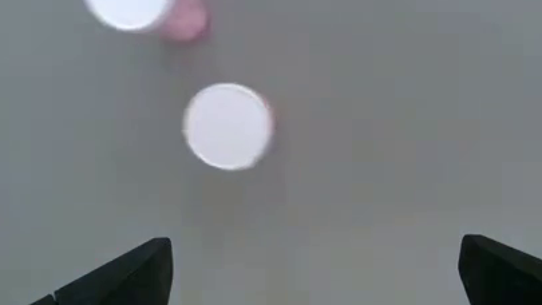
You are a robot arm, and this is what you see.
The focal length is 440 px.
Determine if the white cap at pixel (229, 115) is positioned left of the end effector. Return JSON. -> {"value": true}
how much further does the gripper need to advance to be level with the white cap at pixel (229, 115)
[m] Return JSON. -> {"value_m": 0.033}
